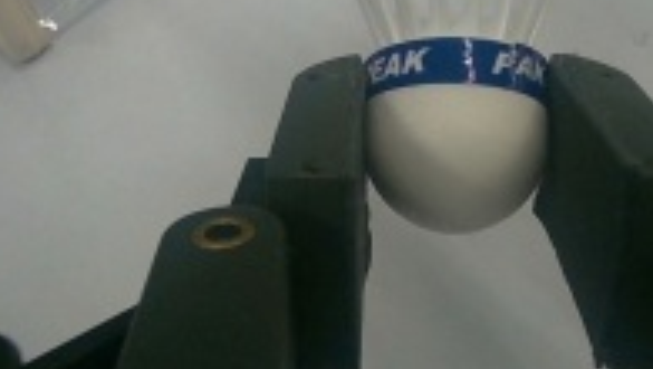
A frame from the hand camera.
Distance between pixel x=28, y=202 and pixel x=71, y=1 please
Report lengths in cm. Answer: 6.1 centimetres
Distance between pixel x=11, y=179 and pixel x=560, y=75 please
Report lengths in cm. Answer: 14.0 centimetres
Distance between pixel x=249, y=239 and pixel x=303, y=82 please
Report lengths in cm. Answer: 3.6 centimetres
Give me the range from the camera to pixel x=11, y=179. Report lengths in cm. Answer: Approximately 18.5 centimetres.
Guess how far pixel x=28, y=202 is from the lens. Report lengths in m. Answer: About 0.181 metres from the camera.
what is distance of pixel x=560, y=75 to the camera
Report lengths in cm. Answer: Depth: 9.6 centimetres.
